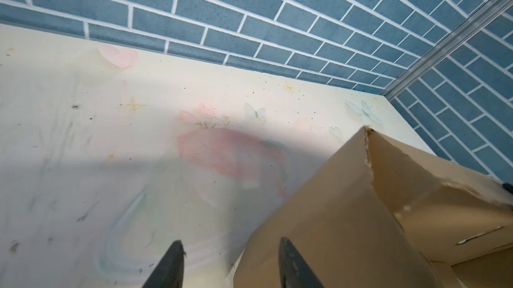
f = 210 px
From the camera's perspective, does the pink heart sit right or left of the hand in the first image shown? left
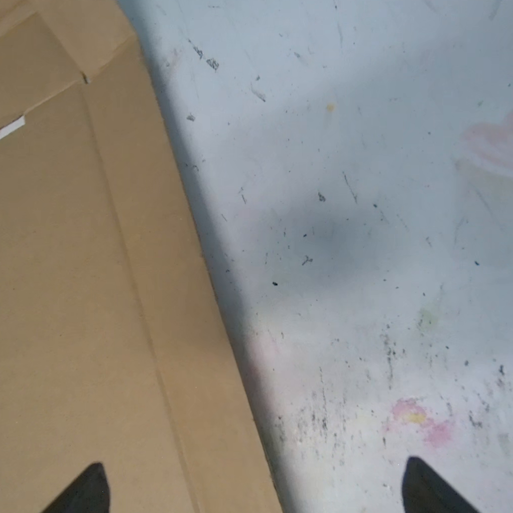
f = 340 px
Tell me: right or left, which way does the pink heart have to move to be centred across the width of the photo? left
